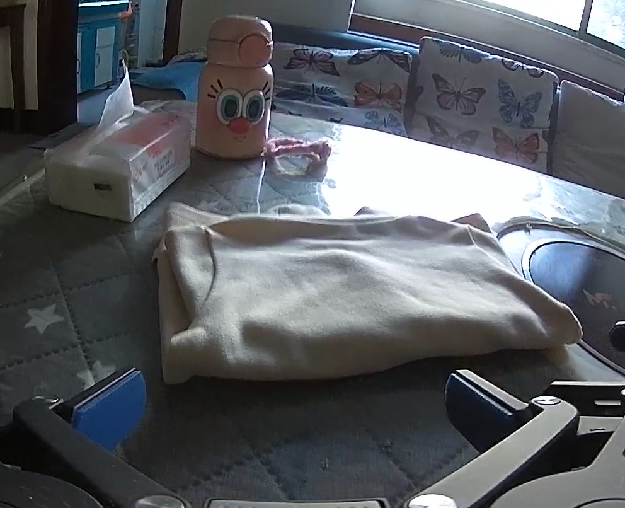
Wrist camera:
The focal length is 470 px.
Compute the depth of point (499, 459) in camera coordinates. 2.9 inches
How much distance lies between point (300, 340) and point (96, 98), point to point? 130.3 inches
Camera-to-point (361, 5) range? 92.7 inches
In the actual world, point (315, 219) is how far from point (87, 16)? 125.8 inches
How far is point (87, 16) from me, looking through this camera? 104.4 inches
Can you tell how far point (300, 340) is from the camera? 9.5 inches
